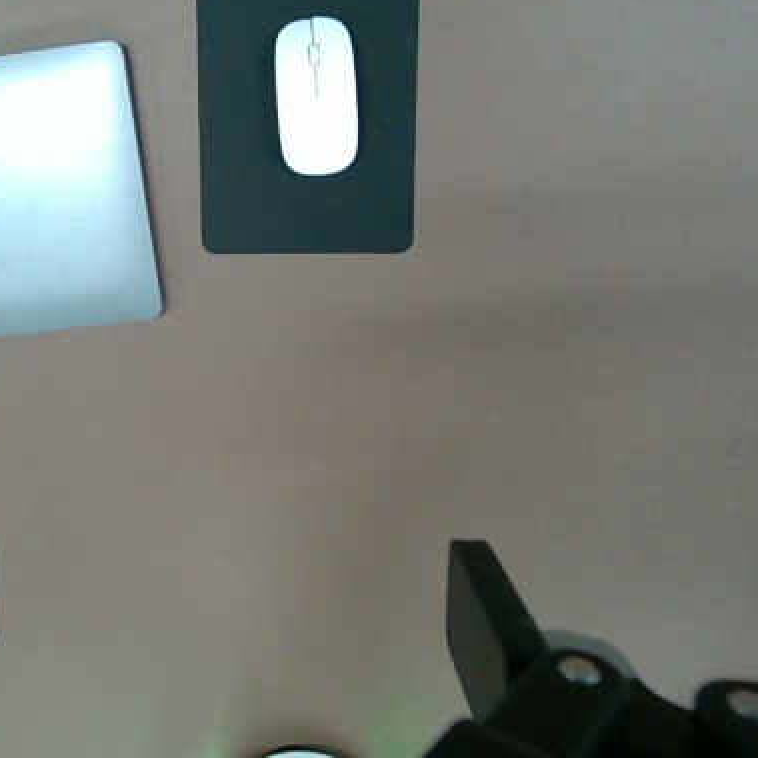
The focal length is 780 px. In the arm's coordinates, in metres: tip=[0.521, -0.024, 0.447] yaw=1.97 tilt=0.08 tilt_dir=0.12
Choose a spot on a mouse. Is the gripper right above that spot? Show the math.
Mouse: at (317, 107)
Where the gripper would land: (267, 273)
Offset right in the picture ≈ 0.039 m
Offset up in the picture ≈ 0.126 m
Picture right, in the arm's axes = (cos(yaw), sin(yaw)) = (cos(1.97), sin(1.97)) = (-0.389, 0.921)
Picture up, in the arm's axes = (-sin(yaw), cos(yaw)) = (-0.921, -0.389)
Move = offset right × picture right + offset up × picture up = 0.039 × (-0.389, 0.921) + 0.126 × (-0.921, -0.389) = (-0.131, -0.013) m
Target = tip + move = (0.521, -0.024) + (-0.131, -0.013) = (0.390, -0.037) m
Distance to move = √((-0.131)² + (-0.013)²) = 0.132 m
Lined up (within 0.02 m)? 0.132 ≥ 0.02, so no
